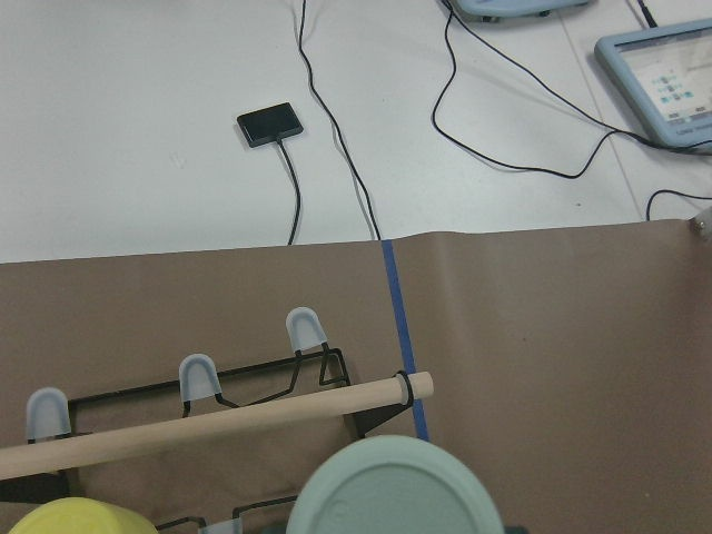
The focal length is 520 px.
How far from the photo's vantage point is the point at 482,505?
7.57 inches

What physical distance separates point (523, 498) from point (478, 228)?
1.101ft

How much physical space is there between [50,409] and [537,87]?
0.754 metres

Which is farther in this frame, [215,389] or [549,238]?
[549,238]

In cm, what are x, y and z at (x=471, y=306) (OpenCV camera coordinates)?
(11.1, 3.6, 49.8)

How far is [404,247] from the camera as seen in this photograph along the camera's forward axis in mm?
510

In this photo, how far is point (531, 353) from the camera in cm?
49.2

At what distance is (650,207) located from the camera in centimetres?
71.9

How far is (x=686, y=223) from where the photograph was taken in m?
0.585

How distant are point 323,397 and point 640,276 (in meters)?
0.427

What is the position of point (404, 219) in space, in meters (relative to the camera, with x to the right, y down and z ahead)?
(0.061, -0.062, 0.650)

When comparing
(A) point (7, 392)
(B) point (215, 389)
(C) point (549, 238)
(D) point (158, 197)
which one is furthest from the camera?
(D) point (158, 197)

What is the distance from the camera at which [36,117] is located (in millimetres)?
613

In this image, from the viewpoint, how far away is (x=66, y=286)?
44.3 cm

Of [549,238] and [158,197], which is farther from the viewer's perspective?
[158,197]

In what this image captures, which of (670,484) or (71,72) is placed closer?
(670,484)

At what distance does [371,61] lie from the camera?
74.1 cm

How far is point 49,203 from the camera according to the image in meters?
0.574

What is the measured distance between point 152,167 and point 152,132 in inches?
1.97

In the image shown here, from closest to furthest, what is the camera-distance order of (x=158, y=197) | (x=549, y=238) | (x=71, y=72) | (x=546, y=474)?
(x=546, y=474)
(x=549, y=238)
(x=158, y=197)
(x=71, y=72)

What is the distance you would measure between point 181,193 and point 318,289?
23.9 centimetres

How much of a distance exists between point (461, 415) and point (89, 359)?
31.8cm

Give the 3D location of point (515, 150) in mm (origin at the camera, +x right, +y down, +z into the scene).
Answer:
(224, -166, 724)
